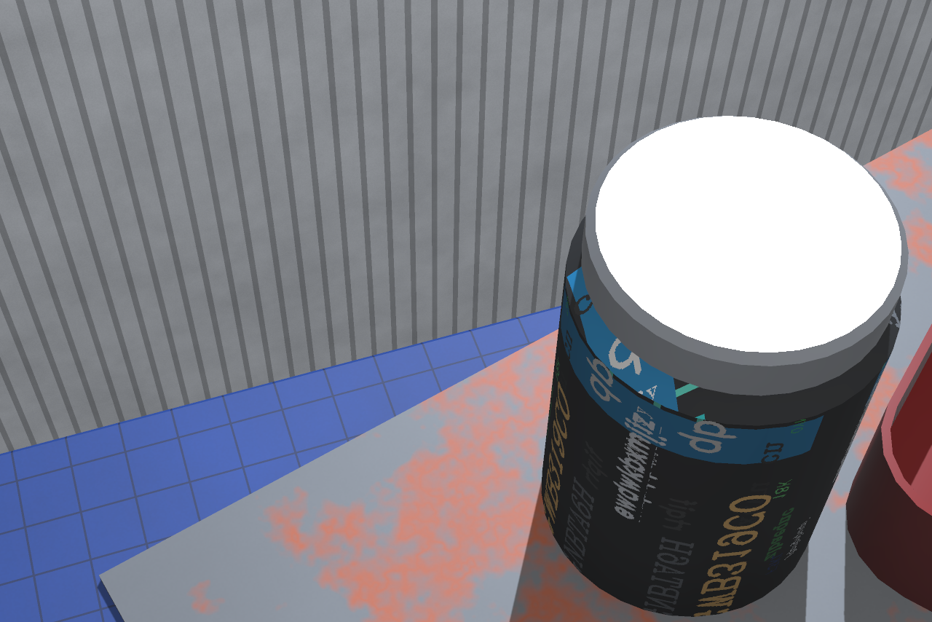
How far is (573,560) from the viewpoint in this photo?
397mm

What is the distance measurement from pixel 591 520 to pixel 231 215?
1.938ft

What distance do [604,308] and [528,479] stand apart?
116mm

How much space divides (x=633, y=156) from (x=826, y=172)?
0.043m

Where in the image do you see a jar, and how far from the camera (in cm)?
(715, 358), 30.1 cm

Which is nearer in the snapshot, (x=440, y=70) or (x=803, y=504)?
(x=803, y=504)

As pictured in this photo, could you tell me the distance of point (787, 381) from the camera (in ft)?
1.004

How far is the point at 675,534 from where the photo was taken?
14.00 inches

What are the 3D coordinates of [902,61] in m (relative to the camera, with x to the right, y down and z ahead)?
(0.304, -0.173, 1.026)

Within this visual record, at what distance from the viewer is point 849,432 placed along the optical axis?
13.32 inches

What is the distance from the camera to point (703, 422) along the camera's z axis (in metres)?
0.315

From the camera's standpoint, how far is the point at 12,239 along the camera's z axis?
878 mm

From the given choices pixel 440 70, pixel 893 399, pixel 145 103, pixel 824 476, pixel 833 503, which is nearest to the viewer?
pixel 824 476

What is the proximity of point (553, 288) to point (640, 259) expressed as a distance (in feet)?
2.600

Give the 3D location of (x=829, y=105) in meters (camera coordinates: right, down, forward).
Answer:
(0.256, -0.145, 1.038)

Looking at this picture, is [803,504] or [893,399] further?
[893,399]

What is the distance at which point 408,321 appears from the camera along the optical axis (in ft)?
3.536

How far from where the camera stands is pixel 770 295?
30.9 centimetres
